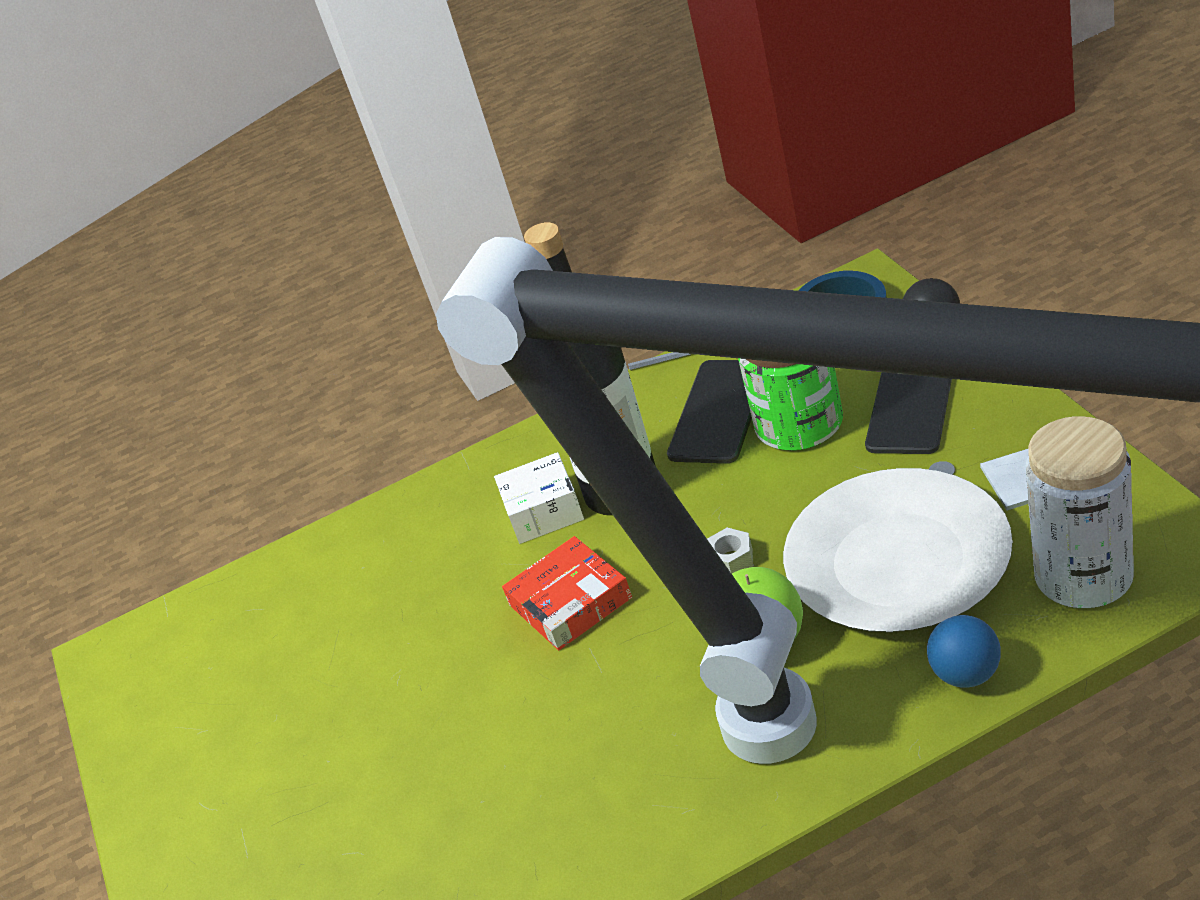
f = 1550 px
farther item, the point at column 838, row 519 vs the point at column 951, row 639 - the point at column 838, row 519
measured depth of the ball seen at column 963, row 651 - 1.20 m
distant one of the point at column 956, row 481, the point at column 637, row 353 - the point at column 637, row 353
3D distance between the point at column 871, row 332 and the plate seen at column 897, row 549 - 0.47 m
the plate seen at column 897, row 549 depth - 1.35 m
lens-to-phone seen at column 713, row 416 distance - 1.54 m
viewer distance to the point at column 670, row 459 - 1.52 m
